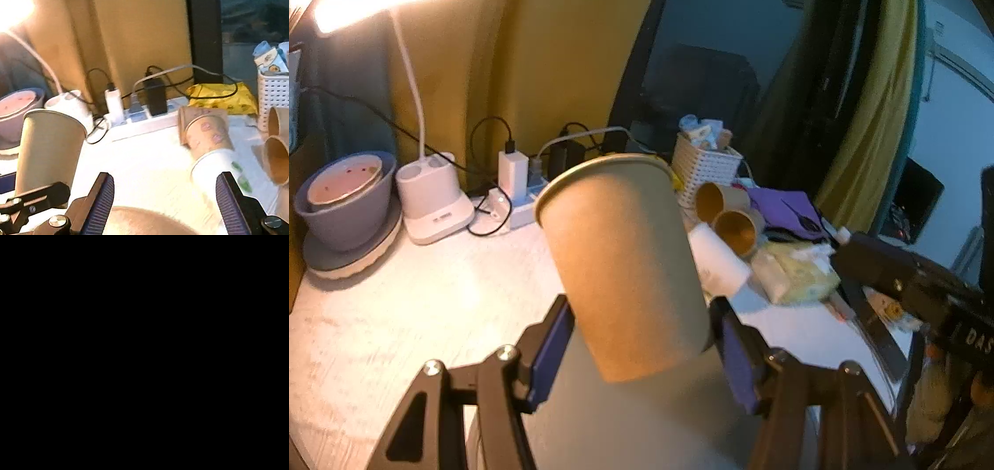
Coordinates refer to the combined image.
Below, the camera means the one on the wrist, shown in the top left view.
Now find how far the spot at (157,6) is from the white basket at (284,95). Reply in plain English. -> Best guess: 287 millimetres.
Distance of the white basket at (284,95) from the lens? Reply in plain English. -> 351 millimetres from the camera.
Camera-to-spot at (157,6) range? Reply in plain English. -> Its depth is about 410 millimetres.
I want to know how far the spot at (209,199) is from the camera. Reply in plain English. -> 265 millimetres or so.
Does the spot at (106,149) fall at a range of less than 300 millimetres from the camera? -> No
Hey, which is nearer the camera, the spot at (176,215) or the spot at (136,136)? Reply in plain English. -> The spot at (176,215) is nearer the lens.
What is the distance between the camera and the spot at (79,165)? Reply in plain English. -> Its depth is about 417 millimetres.
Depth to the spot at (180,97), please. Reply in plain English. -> The depth is 516 millimetres.
